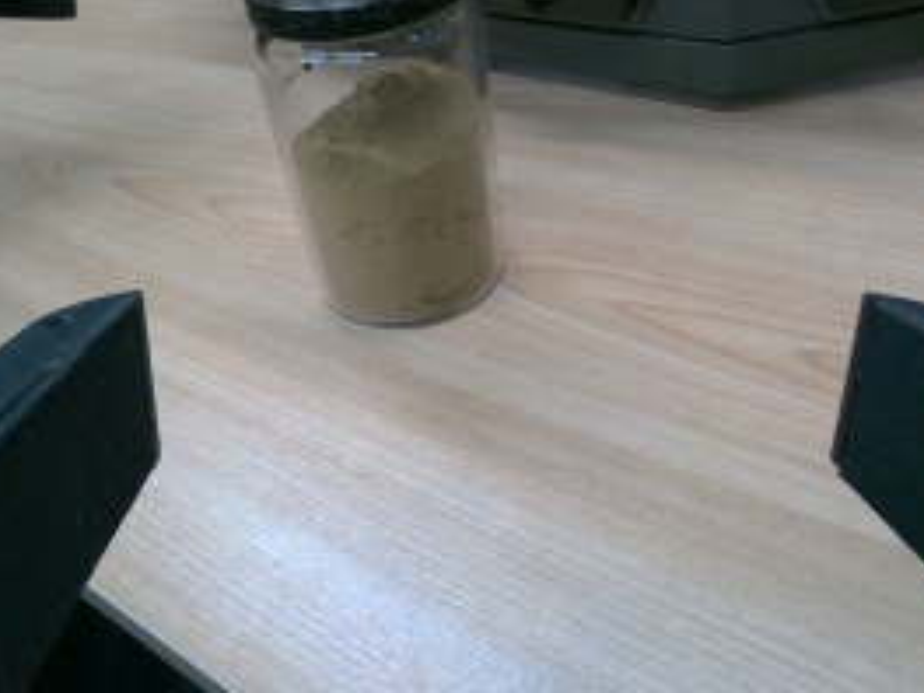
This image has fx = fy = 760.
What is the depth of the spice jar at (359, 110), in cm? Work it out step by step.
Actual span ≈ 5.2 cm
Edges: (270, 128), (487, 85)
Span in pixels = √((487 - 270)² + (128 - 85)²) = 221 px
Depth = focal length · actual span / span in pixels = 760 · 5.2 / 221 = 17.9 cm
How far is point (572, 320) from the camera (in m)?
0.198
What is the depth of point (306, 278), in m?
0.230
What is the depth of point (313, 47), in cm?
16.1
